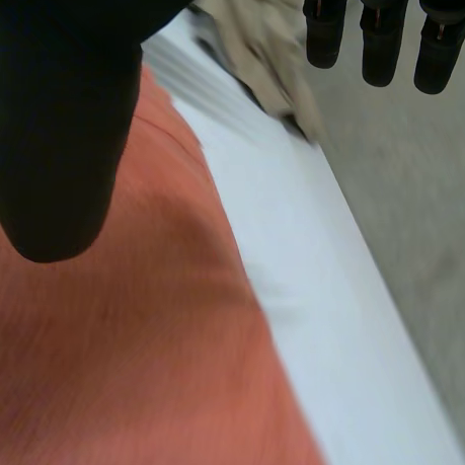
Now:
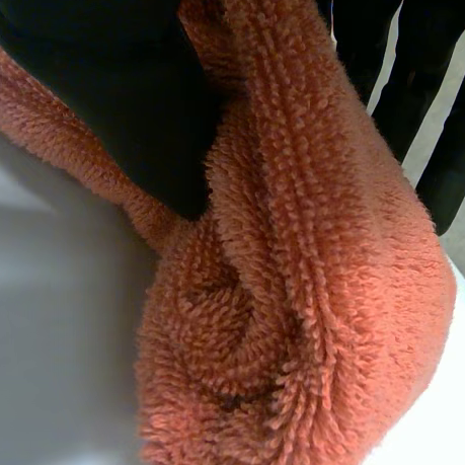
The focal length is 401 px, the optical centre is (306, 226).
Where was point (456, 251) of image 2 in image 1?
[374, 241]
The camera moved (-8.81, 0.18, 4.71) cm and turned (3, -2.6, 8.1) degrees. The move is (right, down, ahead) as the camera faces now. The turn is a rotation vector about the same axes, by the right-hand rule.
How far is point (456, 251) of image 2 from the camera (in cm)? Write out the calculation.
Match in image 1: (374, 241)
Lens distortion: small
Without the rotation = (374, 241) rotated by (-3, 2.6, -8.1) degrees = (396, 251)
Shift in x = 396 - 456 = -60 px
Pixels from centre = 396 - 306 = 90 px
Depth = (focal length × move right - pixels from centre × move ahead) / shift = (401 × (-8.81) - 90 × 4.71) / (-60) = (-3532.81 - 423.9) / (-60) = -3956.71 / (-60) = 65.9 cm
